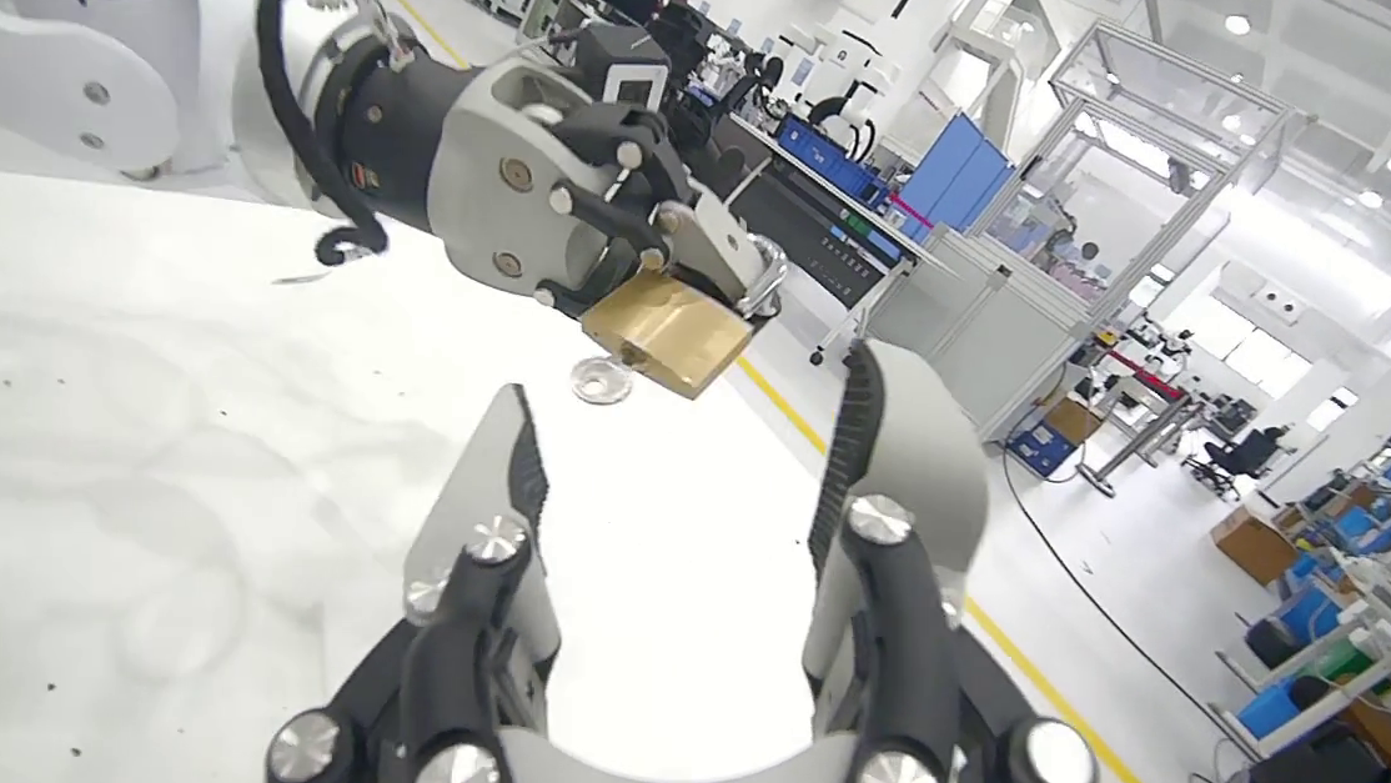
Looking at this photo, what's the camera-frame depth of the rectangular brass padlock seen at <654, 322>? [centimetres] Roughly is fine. 20cm
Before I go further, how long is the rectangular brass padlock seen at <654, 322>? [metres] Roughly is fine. 0.05m
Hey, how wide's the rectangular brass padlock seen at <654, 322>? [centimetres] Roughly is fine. 3cm
